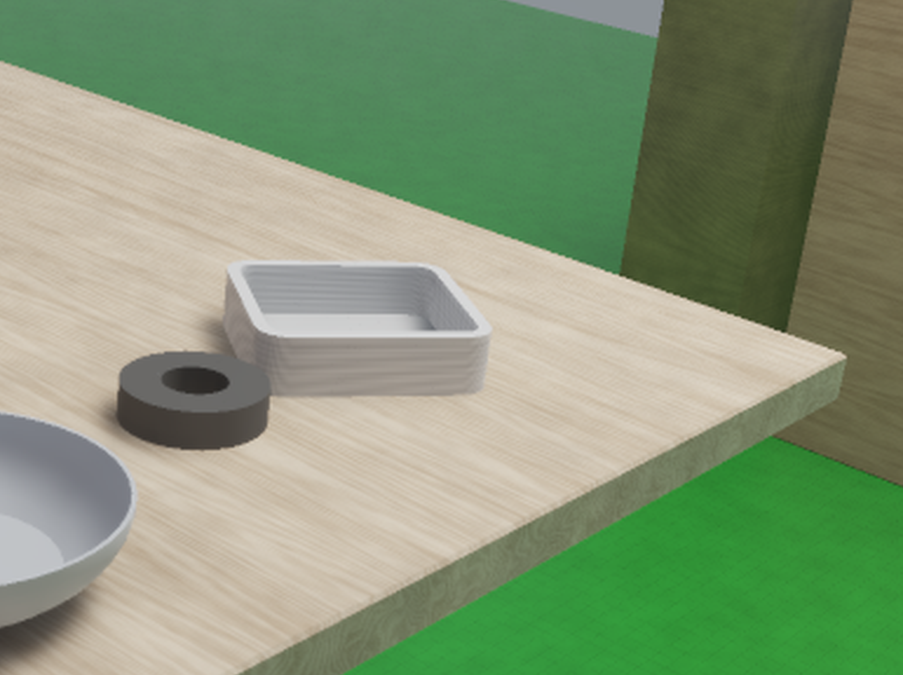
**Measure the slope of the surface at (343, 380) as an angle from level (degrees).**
90

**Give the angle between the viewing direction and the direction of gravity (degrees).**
69

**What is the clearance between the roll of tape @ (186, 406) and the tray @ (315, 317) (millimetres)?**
11

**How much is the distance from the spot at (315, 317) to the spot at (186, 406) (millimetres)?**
177

